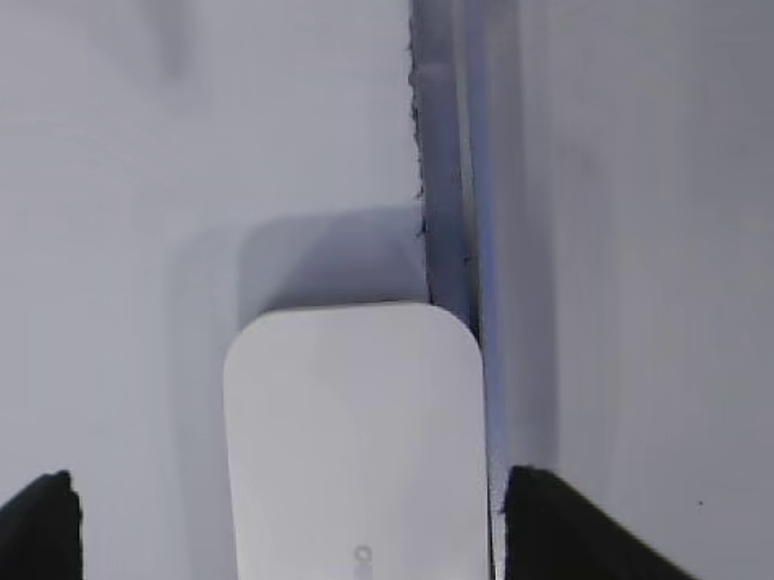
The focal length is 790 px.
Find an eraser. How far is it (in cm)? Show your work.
Position in the image: (357, 530)
Edges: (237, 545), (486, 535)
Size in the image = sqrt((486 - 237)^2 + (545 - 535)^2) = 249 px
Real size ≈ 6.3 cm
Distance from the camera = focal length * real size / size in the image = 790 * 6.3 / 249 = 20.0 cm
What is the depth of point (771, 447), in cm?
22.7
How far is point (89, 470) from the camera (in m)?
0.223
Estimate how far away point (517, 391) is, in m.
0.223
